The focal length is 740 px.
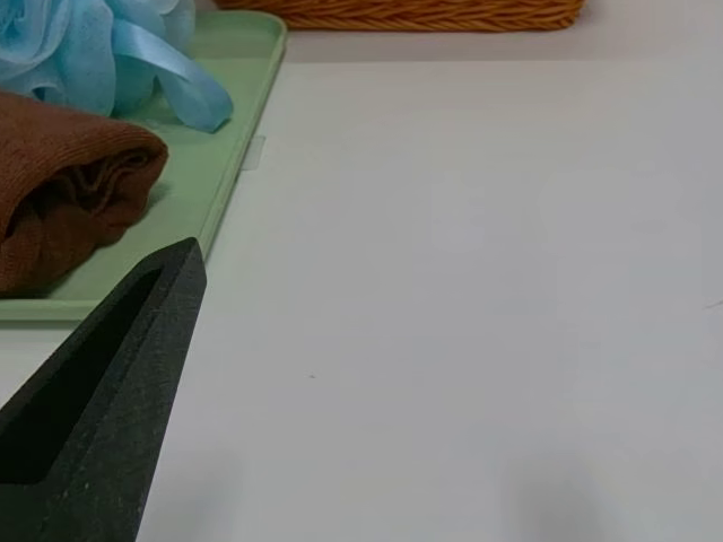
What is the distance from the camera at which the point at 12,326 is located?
275 millimetres

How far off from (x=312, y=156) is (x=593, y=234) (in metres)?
0.138

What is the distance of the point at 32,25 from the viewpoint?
0.323 m

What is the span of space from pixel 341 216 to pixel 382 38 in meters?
0.182

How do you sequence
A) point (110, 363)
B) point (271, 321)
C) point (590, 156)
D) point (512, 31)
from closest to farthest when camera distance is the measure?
1. point (110, 363)
2. point (271, 321)
3. point (590, 156)
4. point (512, 31)

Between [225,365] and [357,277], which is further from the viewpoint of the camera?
[357,277]

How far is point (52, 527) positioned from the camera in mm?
71

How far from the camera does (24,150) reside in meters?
0.260

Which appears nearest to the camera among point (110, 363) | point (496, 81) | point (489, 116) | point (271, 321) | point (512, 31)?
point (110, 363)

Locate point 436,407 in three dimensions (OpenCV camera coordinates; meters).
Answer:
(0.024, 0.044, 0.232)

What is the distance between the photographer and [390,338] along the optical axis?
0.257 m

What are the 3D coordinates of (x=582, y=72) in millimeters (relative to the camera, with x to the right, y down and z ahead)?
(124, -111, 403)

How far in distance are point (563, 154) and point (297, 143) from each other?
12.7cm

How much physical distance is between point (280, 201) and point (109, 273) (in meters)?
0.077

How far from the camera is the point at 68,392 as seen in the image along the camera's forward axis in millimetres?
88

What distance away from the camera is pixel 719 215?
0.297 metres

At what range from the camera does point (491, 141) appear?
0.352m

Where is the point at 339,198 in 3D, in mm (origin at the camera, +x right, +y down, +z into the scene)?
(-9, -32, 325)

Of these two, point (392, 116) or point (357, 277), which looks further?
point (392, 116)

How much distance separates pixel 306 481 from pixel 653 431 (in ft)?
0.349

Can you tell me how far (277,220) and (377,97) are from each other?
0.114 metres

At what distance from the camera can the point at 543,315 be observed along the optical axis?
10.25 inches

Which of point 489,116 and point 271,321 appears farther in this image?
point 489,116
